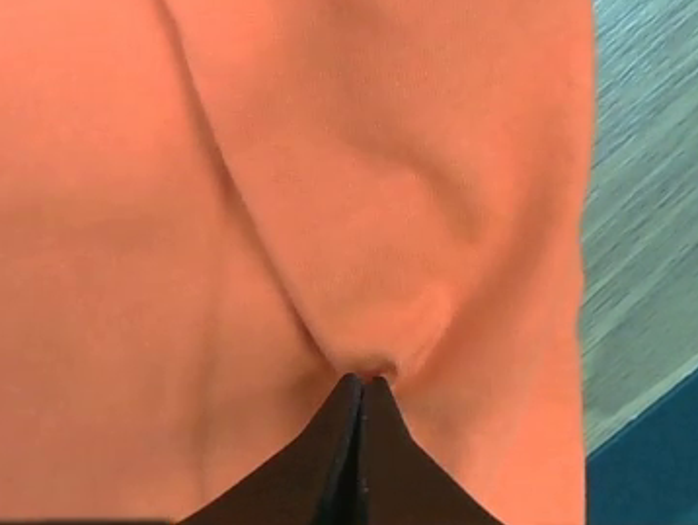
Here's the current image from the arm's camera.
### gripper to the orange fabric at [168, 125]: go left or go right?
Left

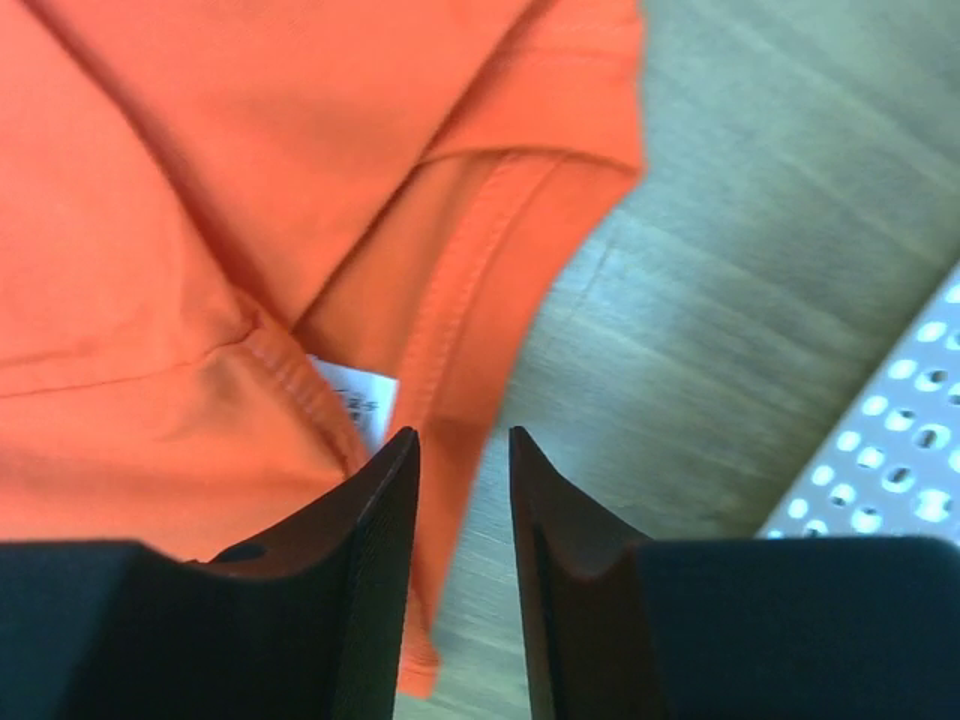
### gripper to the orange fabric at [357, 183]: go left or go right?
Left

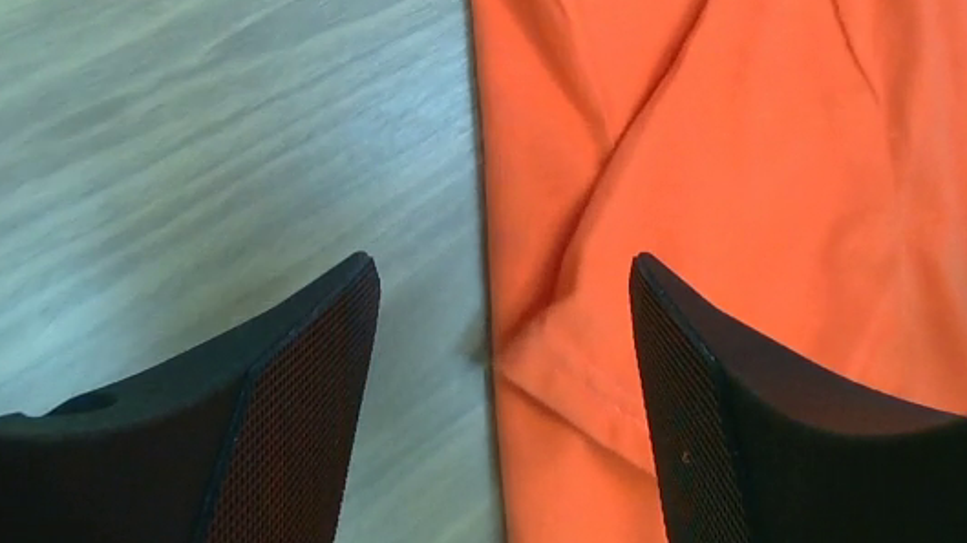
### gripper to the orange fabric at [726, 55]: go left or go right?
Right

